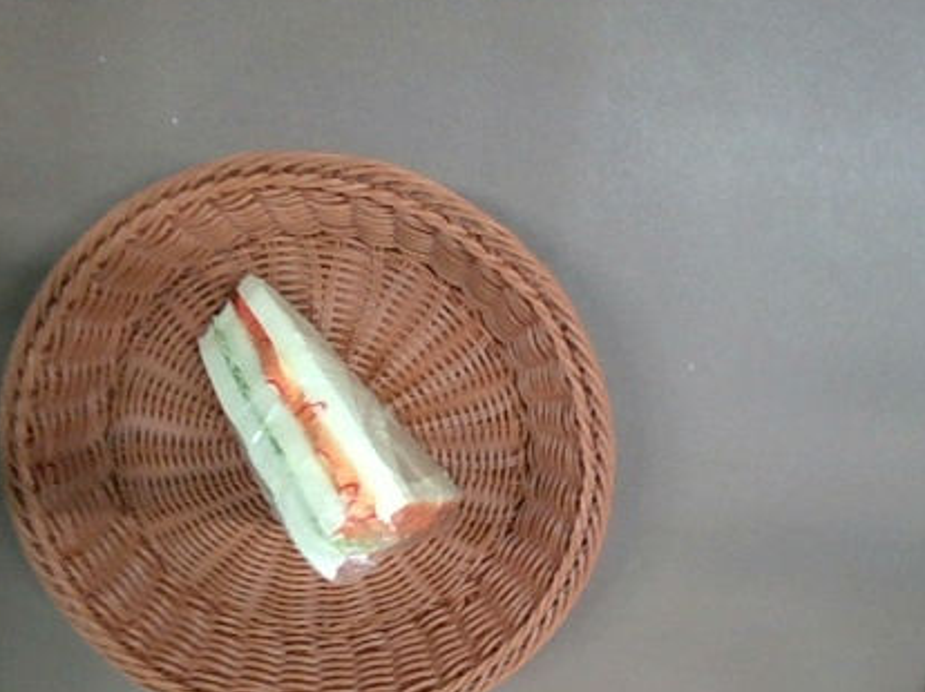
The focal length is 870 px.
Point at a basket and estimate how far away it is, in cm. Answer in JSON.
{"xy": [94, 603], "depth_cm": 42.9}
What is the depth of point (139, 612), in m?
0.442
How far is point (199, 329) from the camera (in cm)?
42.7
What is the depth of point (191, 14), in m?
0.409
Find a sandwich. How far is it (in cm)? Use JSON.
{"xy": [320, 429], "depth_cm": 37.2}
